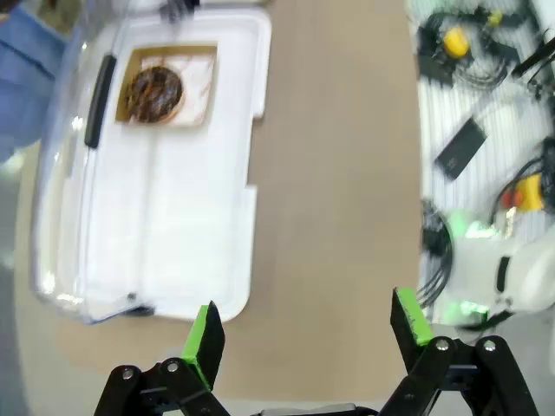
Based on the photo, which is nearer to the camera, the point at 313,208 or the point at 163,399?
the point at 163,399

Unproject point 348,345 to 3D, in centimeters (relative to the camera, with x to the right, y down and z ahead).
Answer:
(10.3, 19.2, 42.0)

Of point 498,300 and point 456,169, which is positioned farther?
point 456,169

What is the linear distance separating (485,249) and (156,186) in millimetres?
544

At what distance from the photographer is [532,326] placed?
62.4 cm

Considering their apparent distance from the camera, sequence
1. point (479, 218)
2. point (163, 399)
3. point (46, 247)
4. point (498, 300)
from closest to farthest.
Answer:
point (163, 399) → point (46, 247) → point (498, 300) → point (479, 218)

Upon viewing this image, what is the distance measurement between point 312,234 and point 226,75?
26.6cm

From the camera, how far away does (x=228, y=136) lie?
433mm

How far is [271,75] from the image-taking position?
44.6 centimetres

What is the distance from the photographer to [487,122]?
0.589m

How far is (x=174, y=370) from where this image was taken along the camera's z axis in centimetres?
9.1

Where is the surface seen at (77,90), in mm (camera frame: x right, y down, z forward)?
(-203, -125, 259)

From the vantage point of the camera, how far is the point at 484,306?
456 millimetres

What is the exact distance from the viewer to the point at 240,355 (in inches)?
16.39

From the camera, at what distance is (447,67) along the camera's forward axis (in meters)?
0.579

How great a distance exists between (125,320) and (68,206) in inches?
9.46

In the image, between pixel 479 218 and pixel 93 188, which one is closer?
pixel 93 188

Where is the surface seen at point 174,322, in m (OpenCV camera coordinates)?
(-0.147, 0.159, 0.420)

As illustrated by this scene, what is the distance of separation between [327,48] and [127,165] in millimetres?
357

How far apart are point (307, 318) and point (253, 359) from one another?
9.8 centimetres

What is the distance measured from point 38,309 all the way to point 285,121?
1.318 metres

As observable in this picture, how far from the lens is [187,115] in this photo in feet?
1.415

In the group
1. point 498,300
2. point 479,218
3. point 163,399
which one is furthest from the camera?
point 479,218
